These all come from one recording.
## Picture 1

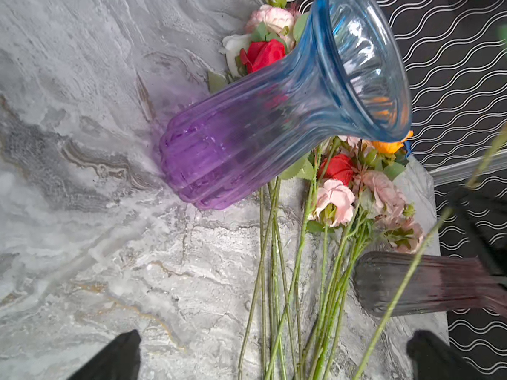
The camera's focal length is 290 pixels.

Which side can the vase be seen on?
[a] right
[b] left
a
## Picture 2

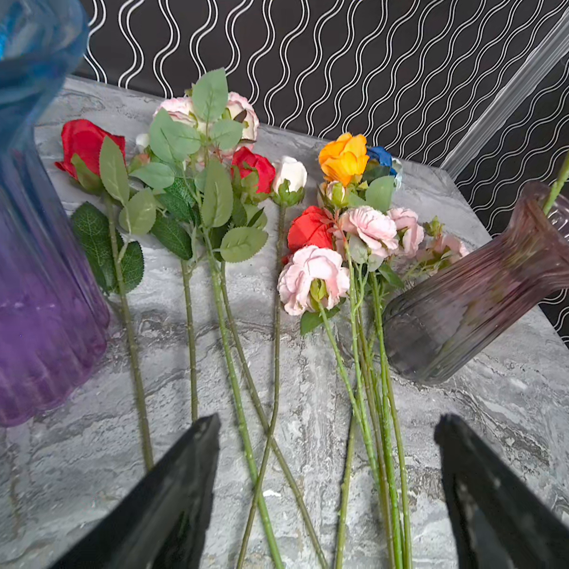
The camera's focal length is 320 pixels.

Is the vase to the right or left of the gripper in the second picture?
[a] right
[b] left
a
